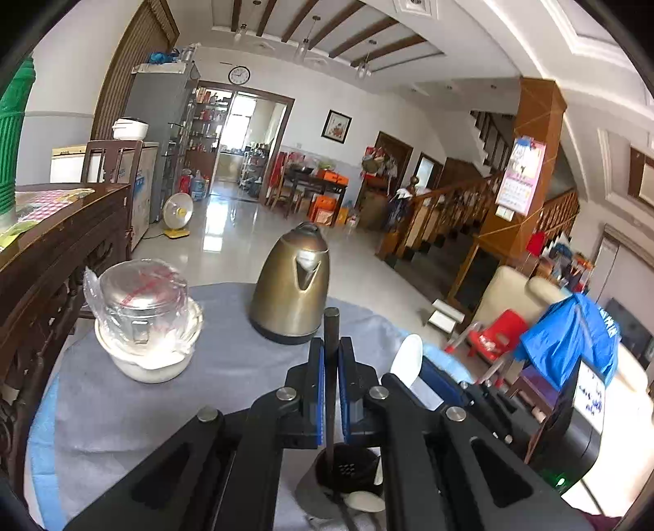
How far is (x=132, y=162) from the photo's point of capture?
98.0 cm

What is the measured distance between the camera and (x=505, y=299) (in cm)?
145.7

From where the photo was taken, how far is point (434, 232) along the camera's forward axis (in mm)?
3252

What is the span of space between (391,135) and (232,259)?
165.11 inches

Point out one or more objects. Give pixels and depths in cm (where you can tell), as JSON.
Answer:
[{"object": "grey cloth", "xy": [163, 409], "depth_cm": 27.3}, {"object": "dark chopstick", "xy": [330, 368]}, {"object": "black utensil holder", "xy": [347, 470]}, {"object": "white bowl", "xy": [147, 360], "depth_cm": 26.3}]

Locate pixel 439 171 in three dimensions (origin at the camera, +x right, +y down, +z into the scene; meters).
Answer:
(2.642, -2.527, 5.010)

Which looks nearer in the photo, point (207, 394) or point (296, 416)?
point (296, 416)

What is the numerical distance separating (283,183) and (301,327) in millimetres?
4083

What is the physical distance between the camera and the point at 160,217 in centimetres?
229.8

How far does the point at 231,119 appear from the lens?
3.600 m

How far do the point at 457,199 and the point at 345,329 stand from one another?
3375 millimetres

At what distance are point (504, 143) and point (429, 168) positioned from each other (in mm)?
1924

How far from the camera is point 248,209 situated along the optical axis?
372.9cm

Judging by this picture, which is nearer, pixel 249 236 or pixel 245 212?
pixel 249 236

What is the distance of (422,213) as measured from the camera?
3072 millimetres

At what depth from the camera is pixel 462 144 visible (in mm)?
4079

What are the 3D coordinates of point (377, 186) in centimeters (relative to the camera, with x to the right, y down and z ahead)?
(107.7, -195.9, 489.6)

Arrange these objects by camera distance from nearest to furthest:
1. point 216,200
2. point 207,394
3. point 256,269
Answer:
point 207,394 < point 256,269 < point 216,200
